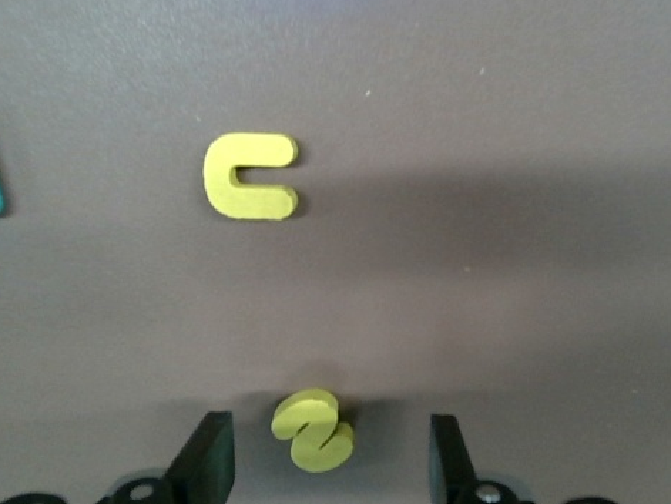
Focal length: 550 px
**I'm trying to figure out how much farther back the point at (83,254) is than the point at (477,4). Any idea, in inches?**
0.9 inches, approximately.

**Please report the distance between the lens and the point at (539,249). (in inches)**
6.2 inches.

**Please give distance of the point at (547,80) from the point at (477,4). (in inches)**
It's about 1.1 inches.

